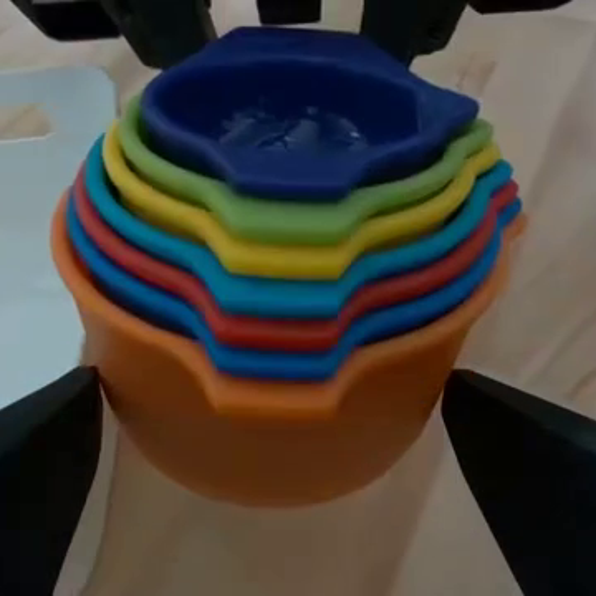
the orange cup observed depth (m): 0.081
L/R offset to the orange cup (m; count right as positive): -0.005
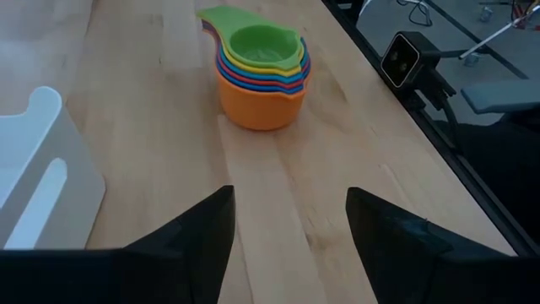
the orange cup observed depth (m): 0.227
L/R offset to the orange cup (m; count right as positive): -0.018
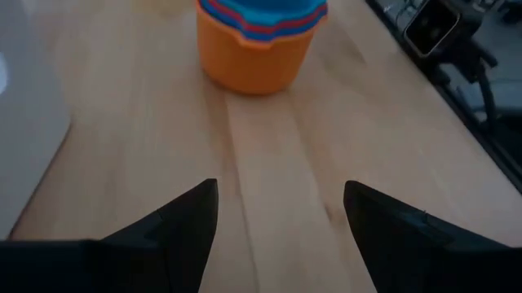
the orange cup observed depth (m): 0.167
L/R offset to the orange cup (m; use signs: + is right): -0.016
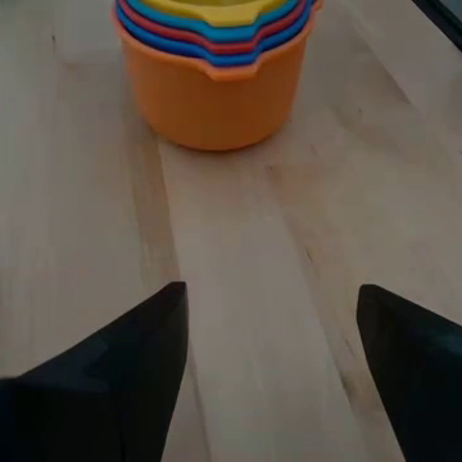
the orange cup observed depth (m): 0.164
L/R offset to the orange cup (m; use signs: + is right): -0.023
